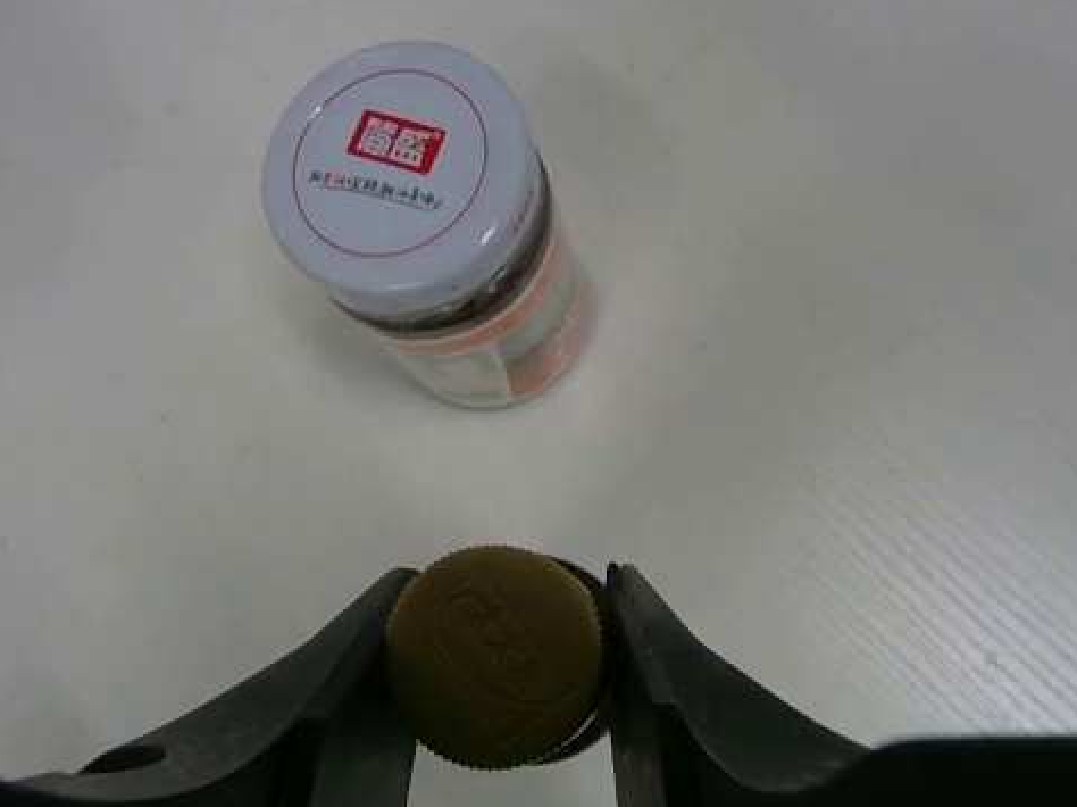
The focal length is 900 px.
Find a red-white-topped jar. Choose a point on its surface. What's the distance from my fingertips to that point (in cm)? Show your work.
Where the fingertips would meet: at (516, 586), depth ≈ 14.9 cm
Red-white-topped jar: at (410, 196), depth ≈ 19.0 cm
Forward = object depth − fingertip depth = 19.0 − 14.9 = 4.1 cm
Right of the fingertips ≈ -2.4 cm
Down from the fingertips ≈ -7.7 cm
Total distance = √(forward² + right² + down²) = √(4.1² + (-2.4)² + (-7.7)²) = 9.0 cm
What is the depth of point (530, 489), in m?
0.270
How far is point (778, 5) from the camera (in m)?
0.287
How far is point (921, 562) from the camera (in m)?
0.246
